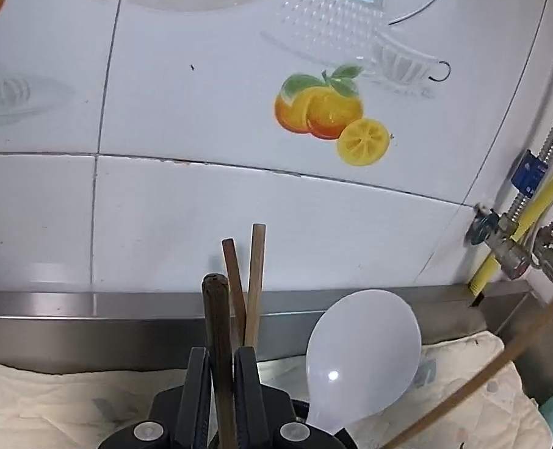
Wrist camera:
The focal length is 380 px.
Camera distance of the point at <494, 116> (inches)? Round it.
12 inches

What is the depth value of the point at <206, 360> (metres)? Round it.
0.11 metres

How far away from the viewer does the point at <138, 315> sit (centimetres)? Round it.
25 centimetres

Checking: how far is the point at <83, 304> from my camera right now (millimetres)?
238 millimetres

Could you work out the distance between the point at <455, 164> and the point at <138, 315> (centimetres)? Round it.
30 centimetres

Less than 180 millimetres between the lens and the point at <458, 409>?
no

